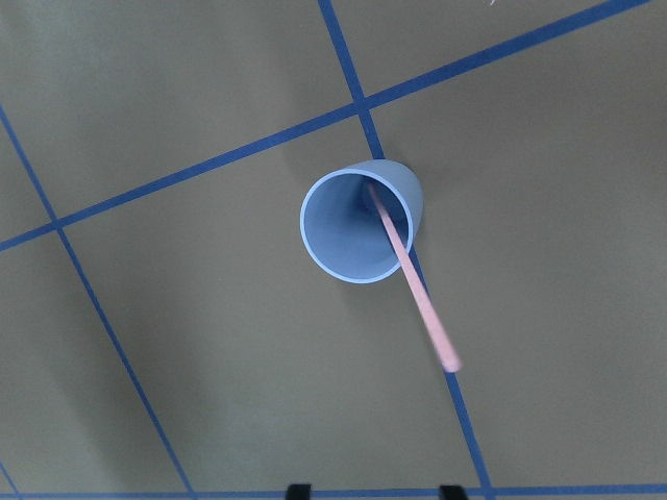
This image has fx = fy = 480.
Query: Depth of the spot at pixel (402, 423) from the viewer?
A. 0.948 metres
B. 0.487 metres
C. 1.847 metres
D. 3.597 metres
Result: B
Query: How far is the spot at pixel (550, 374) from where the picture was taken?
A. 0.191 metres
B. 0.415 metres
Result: B
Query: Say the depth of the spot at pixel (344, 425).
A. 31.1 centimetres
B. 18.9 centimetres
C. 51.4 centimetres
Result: C
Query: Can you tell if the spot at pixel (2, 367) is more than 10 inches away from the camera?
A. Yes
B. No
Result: A
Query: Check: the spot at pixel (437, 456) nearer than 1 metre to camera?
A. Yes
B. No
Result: A
